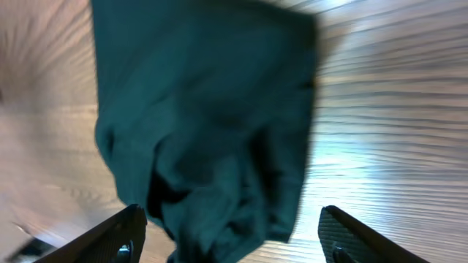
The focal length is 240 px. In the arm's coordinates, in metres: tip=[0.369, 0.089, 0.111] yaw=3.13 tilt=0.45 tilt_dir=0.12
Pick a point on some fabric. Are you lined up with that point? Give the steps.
Fabric: pixel (207, 61)
Going straight down, the gripper lands at: (295, 112)
Error right in the picture ≈ -0.073 m
Error up in the picture ≈ 0.034 m
Picture right, in the arm's axes = (cos(yaw), sin(yaw)) = (cos(3.13), sin(3.13)) = (-1.000, 0.012)
Picture up, in the arm's axes = (-sin(yaw), cos(yaw)) = (-0.012, -1.000)
Move = error right × picture right + error up × picture up = -0.073 × (-1.000, 0.012) + 0.034 × (-0.012, -1.000) = (0.073, -0.035) m
New position = tip + move = (0.369, 0.089) + (0.073, -0.035) = (0.442, 0.054) m
Length of the move = √(0.073² + (-0.035)²) = 0.081 m
Lined up (within 0.02 m)? 0.081 ≥ 0.02, so no
